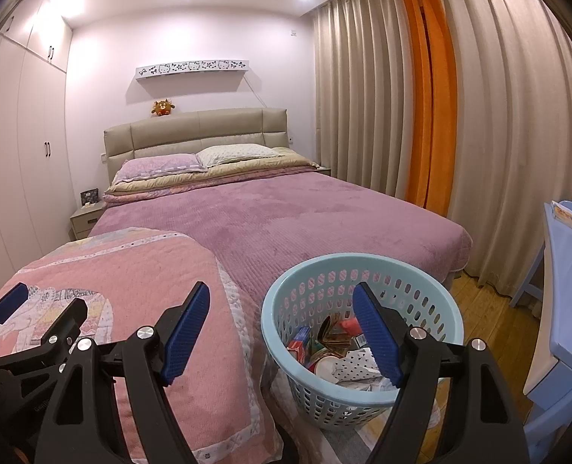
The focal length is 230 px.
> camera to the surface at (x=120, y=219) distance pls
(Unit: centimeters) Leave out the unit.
105.2
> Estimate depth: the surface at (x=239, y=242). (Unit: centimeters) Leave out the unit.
80.3
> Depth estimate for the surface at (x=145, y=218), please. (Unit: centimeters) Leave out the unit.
106.5
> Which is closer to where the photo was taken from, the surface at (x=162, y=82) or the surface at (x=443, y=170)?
surface at (x=443, y=170)
